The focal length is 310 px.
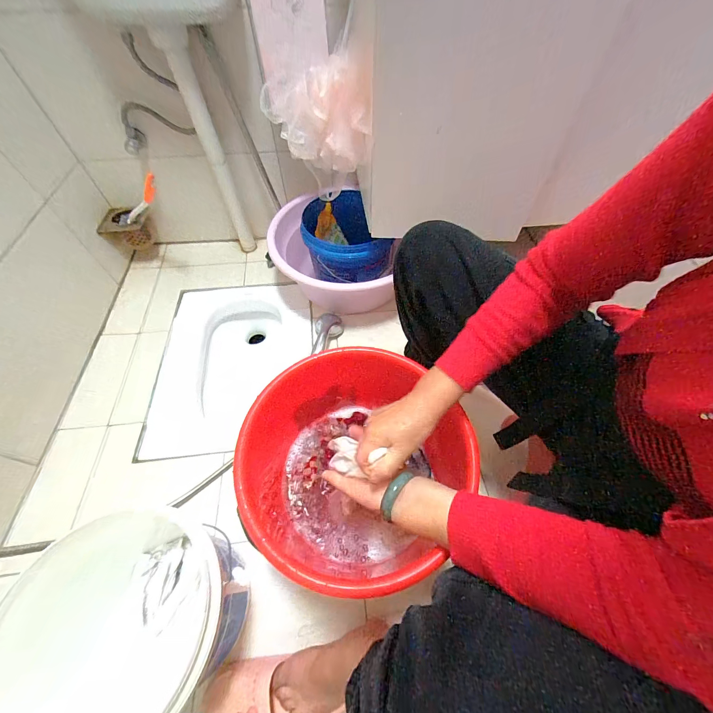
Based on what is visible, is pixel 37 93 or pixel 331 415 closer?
pixel 331 415

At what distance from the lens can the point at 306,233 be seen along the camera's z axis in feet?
2.456

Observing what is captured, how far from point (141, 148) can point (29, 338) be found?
59.6cm

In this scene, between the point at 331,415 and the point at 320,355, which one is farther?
the point at 331,415

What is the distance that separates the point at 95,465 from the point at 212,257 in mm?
715

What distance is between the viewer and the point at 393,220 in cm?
65.4

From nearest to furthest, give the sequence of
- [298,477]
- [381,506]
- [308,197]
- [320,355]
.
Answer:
1. [381,506]
2. [320,355]
3. [298,477]
4. [308,197]

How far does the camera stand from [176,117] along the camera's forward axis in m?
0.804

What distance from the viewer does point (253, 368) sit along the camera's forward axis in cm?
102.6

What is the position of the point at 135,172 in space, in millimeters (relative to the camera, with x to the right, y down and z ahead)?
(-675, -562, 935)

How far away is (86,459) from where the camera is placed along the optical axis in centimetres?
70.5

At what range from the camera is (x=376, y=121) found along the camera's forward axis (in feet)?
1.814

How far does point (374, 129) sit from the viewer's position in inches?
22.16

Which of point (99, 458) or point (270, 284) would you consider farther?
point (270, 284)

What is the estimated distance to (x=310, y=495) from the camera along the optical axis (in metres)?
0.546

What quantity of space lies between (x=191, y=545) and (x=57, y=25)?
1139 mm

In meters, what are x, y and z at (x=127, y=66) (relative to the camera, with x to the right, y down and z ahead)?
(-0.540, -0.682, 0.719)

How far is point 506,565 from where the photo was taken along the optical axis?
28.2cm

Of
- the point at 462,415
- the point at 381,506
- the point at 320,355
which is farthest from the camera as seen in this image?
the point at 320,355

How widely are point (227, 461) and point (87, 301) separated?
25.36 inches

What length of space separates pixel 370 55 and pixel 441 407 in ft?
1.759

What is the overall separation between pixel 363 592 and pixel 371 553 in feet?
0.574

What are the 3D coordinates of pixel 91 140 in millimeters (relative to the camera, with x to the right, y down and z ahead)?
(-735, -599, 847)
